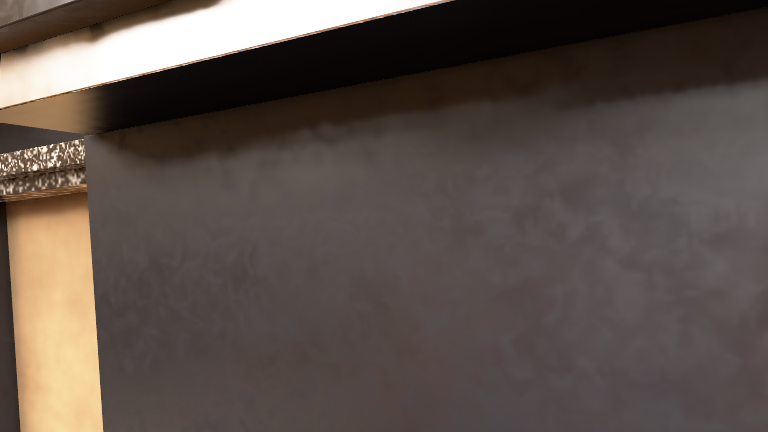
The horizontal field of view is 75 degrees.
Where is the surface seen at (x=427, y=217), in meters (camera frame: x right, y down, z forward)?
(0.045, 0.002, 0.519)

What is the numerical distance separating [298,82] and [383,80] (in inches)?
3.52

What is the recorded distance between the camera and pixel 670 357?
0.44m

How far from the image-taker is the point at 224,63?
449 millimetres

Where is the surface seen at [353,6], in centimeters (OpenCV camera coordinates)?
(-2.3, -15.9, 38.1)

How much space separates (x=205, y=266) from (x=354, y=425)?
0.27 m

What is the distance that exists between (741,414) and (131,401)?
2.297 feet

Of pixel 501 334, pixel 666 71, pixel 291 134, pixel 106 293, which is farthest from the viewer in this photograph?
pixel 106 293

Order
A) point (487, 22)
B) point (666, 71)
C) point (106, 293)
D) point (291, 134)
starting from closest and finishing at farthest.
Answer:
1. point (487, 22)
2. point (666, 71)
3. point (291, 134)
4. point (106, 293)

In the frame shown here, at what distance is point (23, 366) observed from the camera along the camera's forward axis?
1.08 m

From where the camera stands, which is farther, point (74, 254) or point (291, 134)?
point (74, 254)

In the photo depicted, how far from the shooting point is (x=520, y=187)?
48.2 cm

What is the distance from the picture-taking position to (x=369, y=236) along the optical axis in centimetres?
54.4

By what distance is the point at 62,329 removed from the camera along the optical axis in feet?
3.39

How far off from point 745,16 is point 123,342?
78.5 centimetres

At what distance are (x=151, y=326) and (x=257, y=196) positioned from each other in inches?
9.55

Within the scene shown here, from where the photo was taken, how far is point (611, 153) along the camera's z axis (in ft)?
1.48

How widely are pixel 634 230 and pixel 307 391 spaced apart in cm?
38.6

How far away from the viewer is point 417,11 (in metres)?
0.37

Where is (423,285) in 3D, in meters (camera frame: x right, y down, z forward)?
(0.041, 0.072, 0.522)

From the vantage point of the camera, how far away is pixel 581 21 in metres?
0.41

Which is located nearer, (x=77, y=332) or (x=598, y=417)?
(x=598, y=417)
